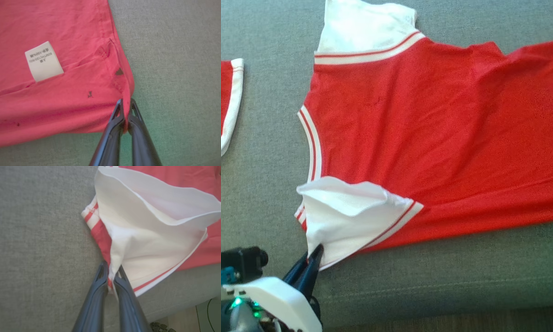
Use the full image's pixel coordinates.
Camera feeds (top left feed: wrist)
[INFO] the surface at (88, 107) distance from viewpoint (centimetres): 12
[INFO] closer one (the surface at (184, 155), the surface at (80, 6)): surface at (184, 155)
[INFO] the surface at (119, 65)/the surface at (56, 9) closer to camera: surface at (119, 65)
[INFO] distance from camera to the surface at (211, 105) (centimetres): 12
